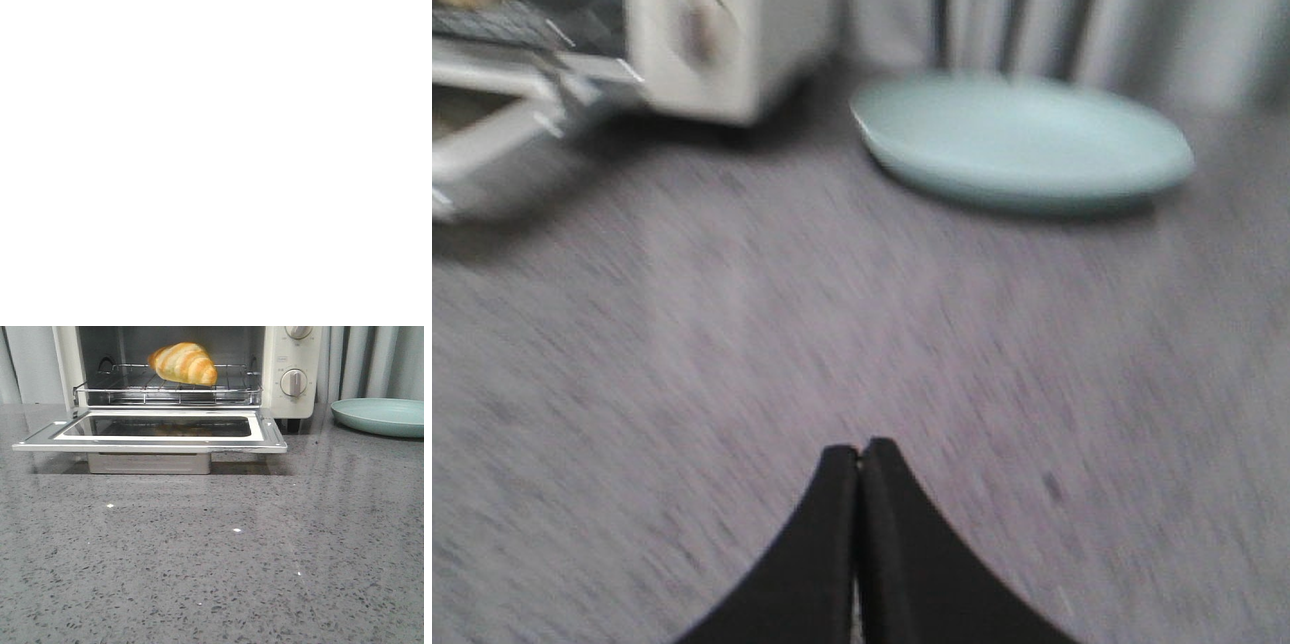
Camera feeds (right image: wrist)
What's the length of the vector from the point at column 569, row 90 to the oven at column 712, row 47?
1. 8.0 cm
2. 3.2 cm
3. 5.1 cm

1

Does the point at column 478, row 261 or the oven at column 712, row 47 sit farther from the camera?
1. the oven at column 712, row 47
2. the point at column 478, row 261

1

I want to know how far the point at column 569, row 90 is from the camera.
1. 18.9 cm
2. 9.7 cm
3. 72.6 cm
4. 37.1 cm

4

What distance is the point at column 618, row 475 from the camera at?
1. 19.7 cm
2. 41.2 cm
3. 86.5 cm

1

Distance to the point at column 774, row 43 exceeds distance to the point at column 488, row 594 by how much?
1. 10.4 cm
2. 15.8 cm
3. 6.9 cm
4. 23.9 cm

4

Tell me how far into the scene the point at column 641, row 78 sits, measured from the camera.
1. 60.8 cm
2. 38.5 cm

2

